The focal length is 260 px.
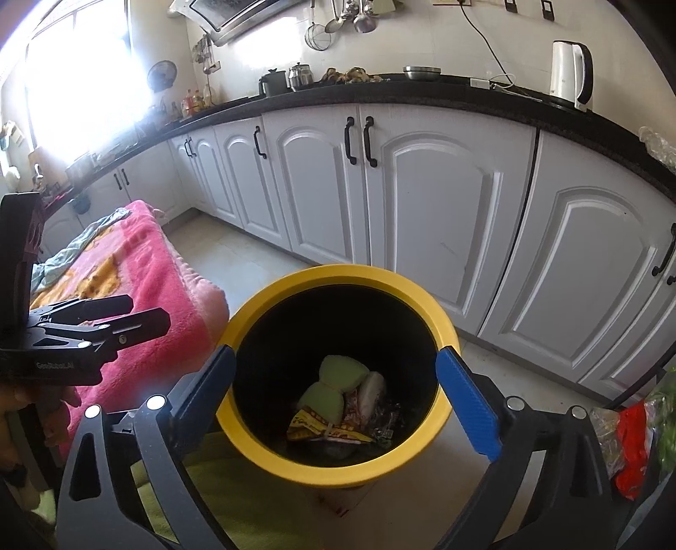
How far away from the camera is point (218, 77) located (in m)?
1.466

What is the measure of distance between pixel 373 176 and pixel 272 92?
3.330ft

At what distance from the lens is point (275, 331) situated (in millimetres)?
355

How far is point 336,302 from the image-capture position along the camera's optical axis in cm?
37.1

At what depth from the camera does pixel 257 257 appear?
4.221 feet

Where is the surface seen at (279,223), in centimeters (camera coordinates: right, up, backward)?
(-23.1, 22.6, -103.7)

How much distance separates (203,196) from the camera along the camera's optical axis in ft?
4.842

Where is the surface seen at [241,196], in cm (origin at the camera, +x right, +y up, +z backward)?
(-45.0, 38.9, -113.4)

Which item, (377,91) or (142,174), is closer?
(377,91)

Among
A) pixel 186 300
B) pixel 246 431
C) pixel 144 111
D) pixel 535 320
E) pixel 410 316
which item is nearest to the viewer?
pixel 246 431

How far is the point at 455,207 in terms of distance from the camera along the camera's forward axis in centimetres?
51.1

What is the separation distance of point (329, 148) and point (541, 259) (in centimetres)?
59.2

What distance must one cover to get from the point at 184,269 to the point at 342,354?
29.5 cm

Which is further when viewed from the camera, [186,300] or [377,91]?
[377,91]

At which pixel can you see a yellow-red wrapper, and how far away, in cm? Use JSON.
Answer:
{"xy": [317, 427], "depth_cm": 33.2}

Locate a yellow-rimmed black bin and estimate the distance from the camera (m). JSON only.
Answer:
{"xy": [443, 334], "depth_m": 0.257}

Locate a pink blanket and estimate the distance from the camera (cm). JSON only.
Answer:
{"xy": [139, 270], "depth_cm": 33.4}

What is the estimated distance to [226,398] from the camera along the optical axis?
0.762ft

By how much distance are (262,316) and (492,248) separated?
0.493 meters

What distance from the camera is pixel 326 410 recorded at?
0.360 metres
